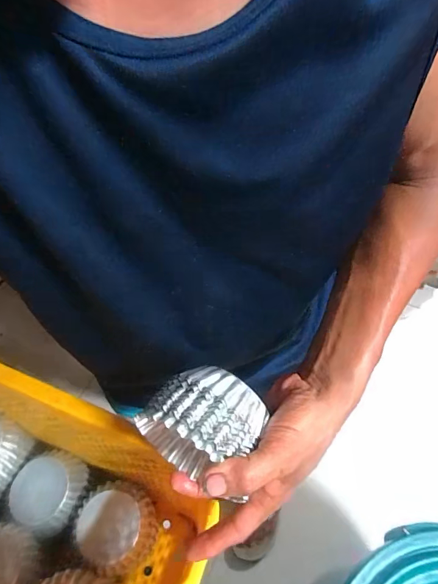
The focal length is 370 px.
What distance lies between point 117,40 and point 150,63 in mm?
16

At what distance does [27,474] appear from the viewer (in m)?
0.526

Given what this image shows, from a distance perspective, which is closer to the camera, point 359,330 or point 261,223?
point 261,223

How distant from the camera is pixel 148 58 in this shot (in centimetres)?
15.6

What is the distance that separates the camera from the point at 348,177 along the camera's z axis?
236 millimetres

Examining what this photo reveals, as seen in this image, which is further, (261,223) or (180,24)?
(261,223)

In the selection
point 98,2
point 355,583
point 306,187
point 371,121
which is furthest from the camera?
point 355,583

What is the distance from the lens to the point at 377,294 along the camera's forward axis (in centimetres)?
31.4

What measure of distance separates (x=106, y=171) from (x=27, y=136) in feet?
0.135

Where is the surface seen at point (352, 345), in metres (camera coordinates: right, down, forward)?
(0.109, 0.043, 0.311)

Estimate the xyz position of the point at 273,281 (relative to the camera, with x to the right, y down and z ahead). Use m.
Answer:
(0.045, -0.009, 0.309)

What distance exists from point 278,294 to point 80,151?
19.4 centimetres

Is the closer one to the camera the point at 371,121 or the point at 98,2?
the point at 98,2

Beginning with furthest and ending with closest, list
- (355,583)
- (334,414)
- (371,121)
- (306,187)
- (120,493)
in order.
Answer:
(355,583) → (120,493) → (334,414) → (306,187) → (371,121)

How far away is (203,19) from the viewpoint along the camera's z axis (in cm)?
15.6

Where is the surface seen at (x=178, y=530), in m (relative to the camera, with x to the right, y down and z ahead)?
(-0.061, 0.357, 0.588)

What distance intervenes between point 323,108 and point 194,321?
19.5 cm

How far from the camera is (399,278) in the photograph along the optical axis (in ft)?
1.037

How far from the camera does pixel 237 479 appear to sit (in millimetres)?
249

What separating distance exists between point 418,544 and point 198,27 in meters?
0.725

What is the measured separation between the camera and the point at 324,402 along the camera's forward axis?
291 mm

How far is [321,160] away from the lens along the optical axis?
0.727 feet

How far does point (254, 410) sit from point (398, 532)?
0.517 m
